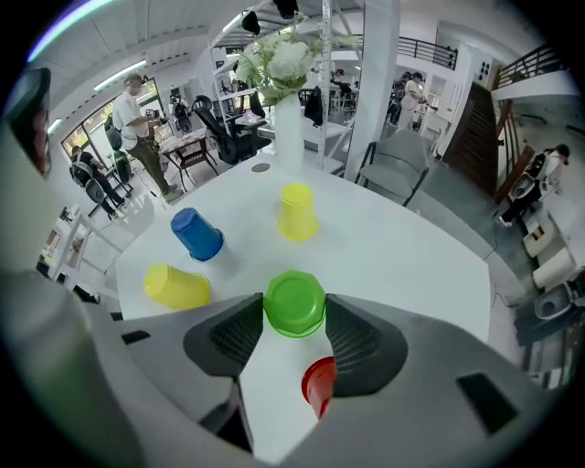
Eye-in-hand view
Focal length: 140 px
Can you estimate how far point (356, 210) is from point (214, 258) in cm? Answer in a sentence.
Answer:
They're about 28.9 cm apart.
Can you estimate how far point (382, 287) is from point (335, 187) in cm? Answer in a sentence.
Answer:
They're about 24.1 cm apart.
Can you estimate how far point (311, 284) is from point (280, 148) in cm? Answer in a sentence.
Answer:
They're about 32.9 cm apart.
